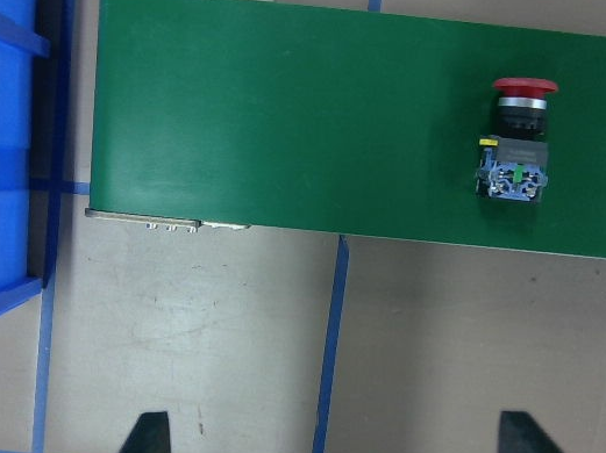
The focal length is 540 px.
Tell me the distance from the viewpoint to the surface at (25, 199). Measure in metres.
About 0.428 m
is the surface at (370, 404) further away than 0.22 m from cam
Yes
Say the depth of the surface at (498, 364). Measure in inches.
About 18.0 in
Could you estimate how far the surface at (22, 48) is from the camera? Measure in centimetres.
About 38.6 cm
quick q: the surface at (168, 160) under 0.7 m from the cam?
Yes
